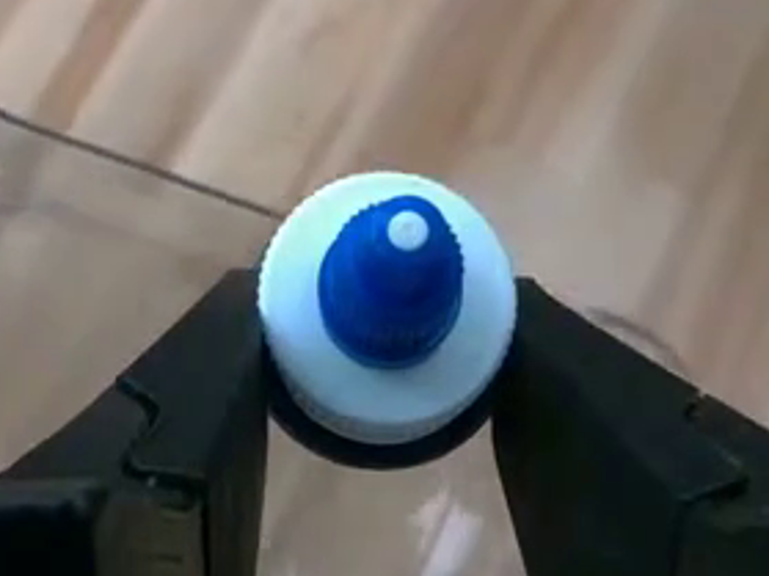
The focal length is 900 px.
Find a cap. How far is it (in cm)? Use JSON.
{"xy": [293, 370], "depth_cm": 8.8}
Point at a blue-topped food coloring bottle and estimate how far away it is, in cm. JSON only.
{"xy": [390, 296], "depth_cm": 8.0}
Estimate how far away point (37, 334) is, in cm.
31.7
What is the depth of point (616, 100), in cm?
32.9
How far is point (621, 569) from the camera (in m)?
0.070
